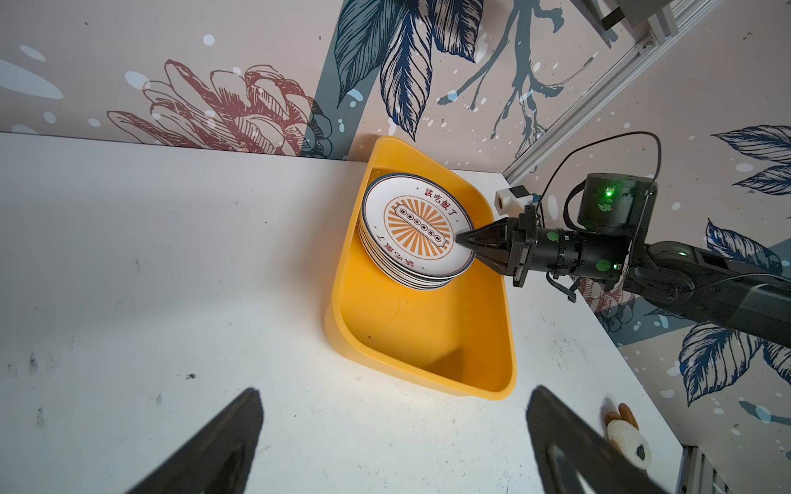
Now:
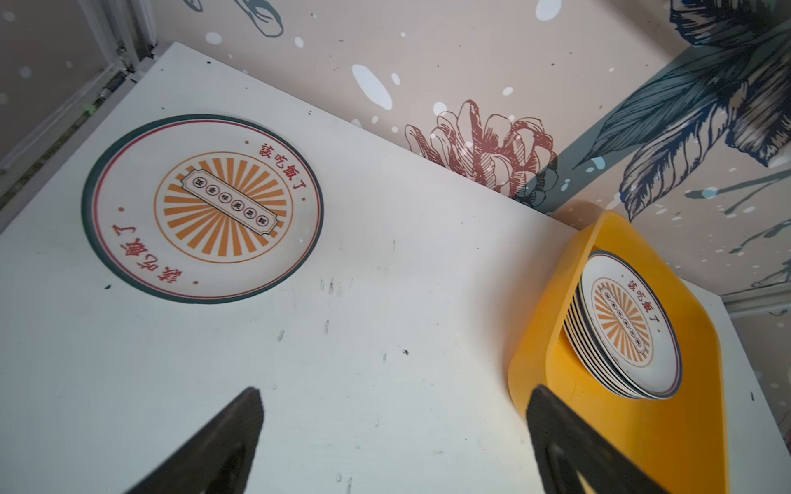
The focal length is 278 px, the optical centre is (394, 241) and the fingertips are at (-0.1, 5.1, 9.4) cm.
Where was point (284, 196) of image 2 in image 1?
out of view
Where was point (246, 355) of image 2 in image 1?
out of view
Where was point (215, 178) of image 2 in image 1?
out of view
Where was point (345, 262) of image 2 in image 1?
[49, 324]
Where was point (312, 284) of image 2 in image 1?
out of view
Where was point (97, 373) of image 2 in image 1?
out of view
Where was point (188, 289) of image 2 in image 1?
out of view
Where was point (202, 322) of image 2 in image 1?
out of view
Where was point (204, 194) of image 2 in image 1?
out of view
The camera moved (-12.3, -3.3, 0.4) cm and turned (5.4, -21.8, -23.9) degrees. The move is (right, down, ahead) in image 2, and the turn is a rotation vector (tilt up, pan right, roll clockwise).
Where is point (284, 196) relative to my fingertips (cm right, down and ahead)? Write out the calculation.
Match in image 1: out of view, so can't triangulate
Estimated depth ≈ 29.3 cm
Right of the camera ≈ -11.5 cm
Down from the camera ≈ -4.4 cm
From the fingertips = (right, down, depth) - fingertips = (-11.5, -4.4, 29.3) - (-0.1, 5.1, 9.4) = (-11.4, -9.5, 19.9) cm
Between the fingers? no
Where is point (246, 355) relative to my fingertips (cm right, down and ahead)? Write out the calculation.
Match in image 1: out of view, so can't triangulate
Estimated depth ≈ 22.6 cm
Right of the camera ≈ -12.0 cm
Down from the camera ≈ 8.8 cm
From the fingertips = (right, down, depth) - fingertips = (-12.0, 8.8, 22.6) - (-0.1, 5.1, 9.4) = (-11.9, 3.7, 13.2) cm
Between the fingers? no
